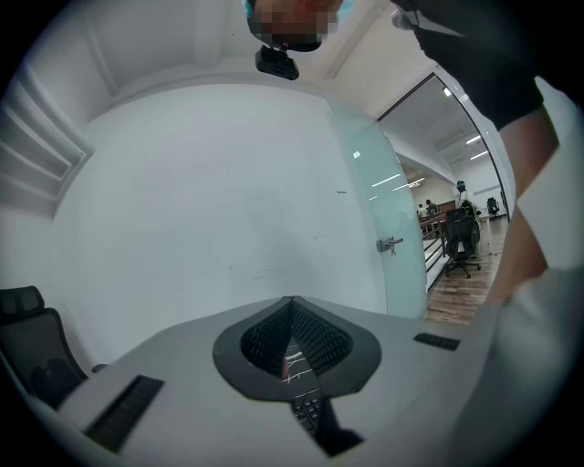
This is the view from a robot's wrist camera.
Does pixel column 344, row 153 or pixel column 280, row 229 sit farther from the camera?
pixel column 344, row 153
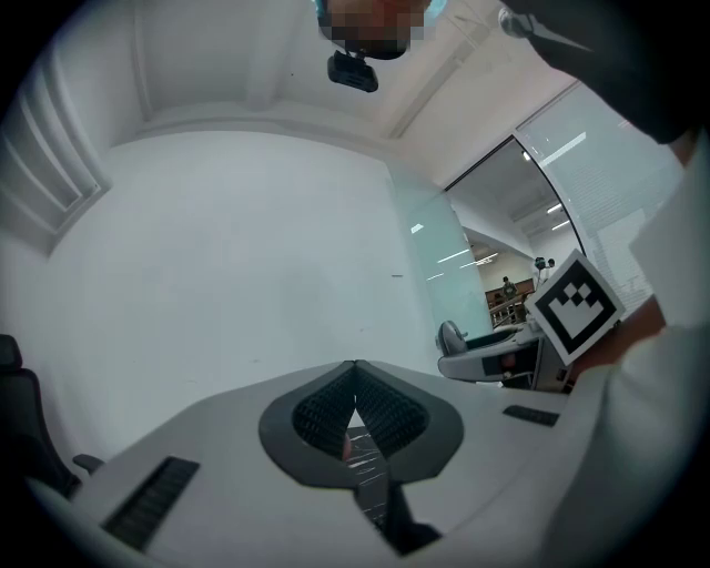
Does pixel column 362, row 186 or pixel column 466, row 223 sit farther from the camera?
pixel column 466, row 223
